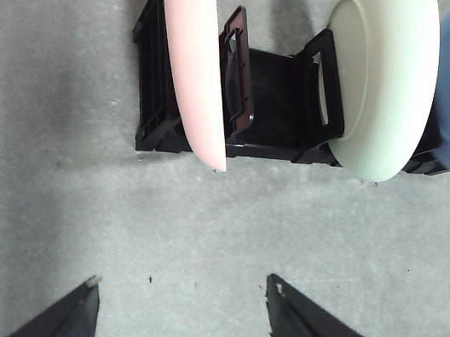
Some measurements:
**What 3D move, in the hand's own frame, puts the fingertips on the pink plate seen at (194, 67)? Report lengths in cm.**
Right 0.5 centimetres; up 6.2 centimetres; forward 12.4 centimetres.

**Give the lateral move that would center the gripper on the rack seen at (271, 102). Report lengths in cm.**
Right 9.2 centimetres.

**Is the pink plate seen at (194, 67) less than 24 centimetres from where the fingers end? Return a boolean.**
True

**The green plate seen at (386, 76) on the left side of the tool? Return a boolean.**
False

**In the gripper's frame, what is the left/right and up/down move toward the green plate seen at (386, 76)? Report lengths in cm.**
Right 13.9 centimetres; up 5.4 centimetres.

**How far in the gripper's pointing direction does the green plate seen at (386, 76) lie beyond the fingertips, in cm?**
17.6 centimetres.

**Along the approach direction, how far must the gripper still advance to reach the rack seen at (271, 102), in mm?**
314 millimetres.

